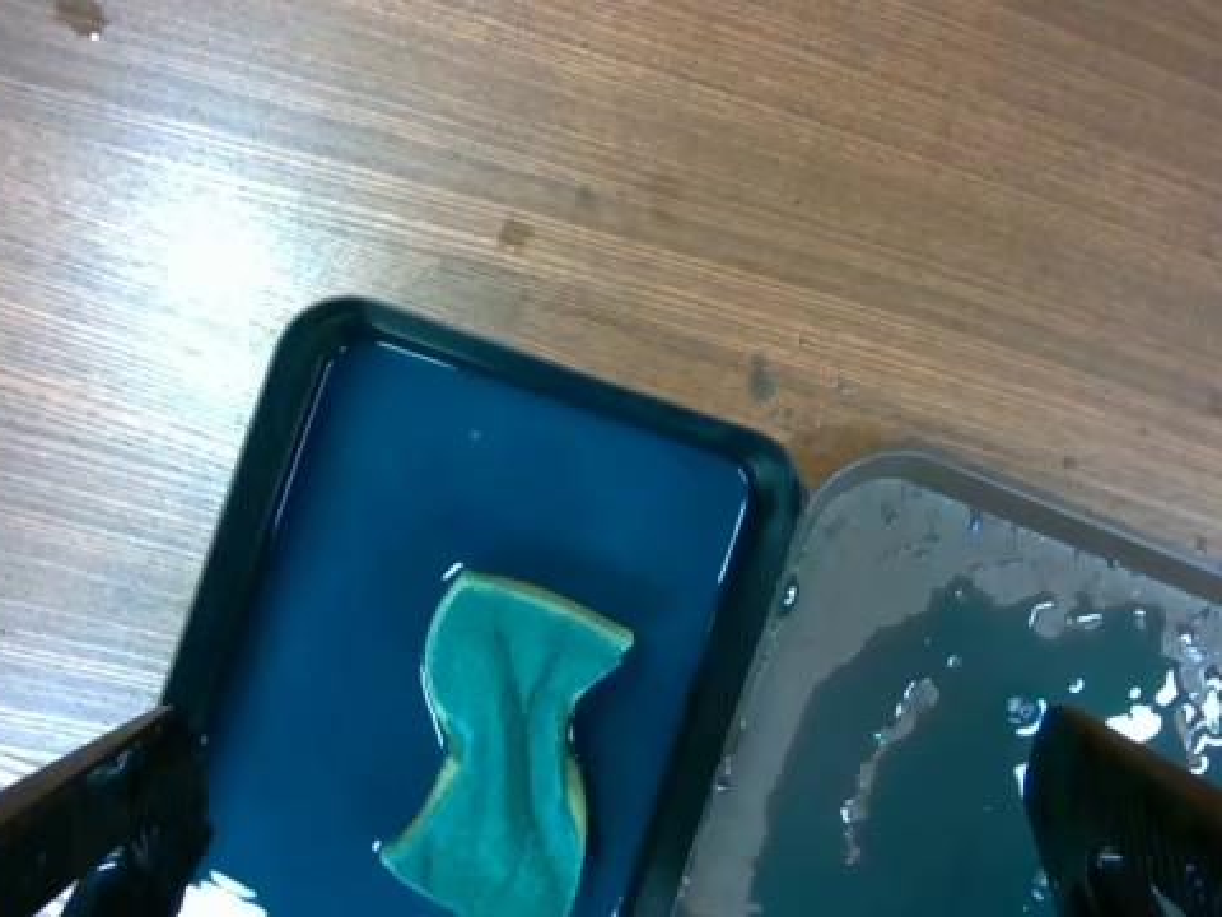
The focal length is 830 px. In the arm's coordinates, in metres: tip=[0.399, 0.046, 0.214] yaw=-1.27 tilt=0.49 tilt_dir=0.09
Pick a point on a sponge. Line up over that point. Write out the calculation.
Sponge: pixel (490, 849)
Spot straight below the gripper: (550, 560)
Gap right in the image ≈ -0.021 m
Gap up in the image ≈ -0.099 m
Image right, in the arm's axes = (cos(yaw), sin(yaw)) = (cos(-1.27), sin(-1.27)) = (0.296, -0.955)
Image up, in the arm's axes = (-sin(yaw), cos(yaw)) = (0.955, 0.296)
Move = gap right * image right + gap up * image up = -0.021 * (0.296, -0.955) + (-0.099) * (0.955, 0.296) = (-0.101, -0.009) m
Target = tip + move = (0.399, 0.046) + (-0.101, -0.009) = (0.298, 0.037) m
Distance to move = sqrt((-0.101)^2 + (-0.009)^2) = 0.101 m
Lined up before the move (within 0.02 m)? 0.101 >= 0.02, so no
